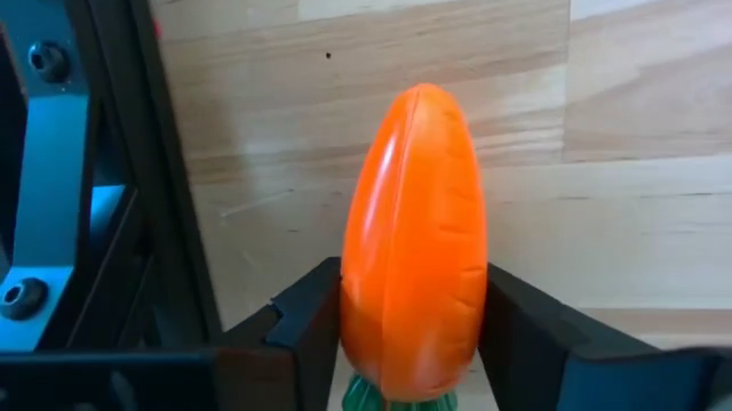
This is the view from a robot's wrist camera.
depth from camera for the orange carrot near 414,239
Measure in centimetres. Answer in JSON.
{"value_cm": 7.8}
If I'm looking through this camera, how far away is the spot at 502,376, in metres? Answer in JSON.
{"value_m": 0.081}
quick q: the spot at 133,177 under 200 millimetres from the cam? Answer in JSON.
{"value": true}
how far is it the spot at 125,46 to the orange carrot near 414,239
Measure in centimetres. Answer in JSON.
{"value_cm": 9.0}
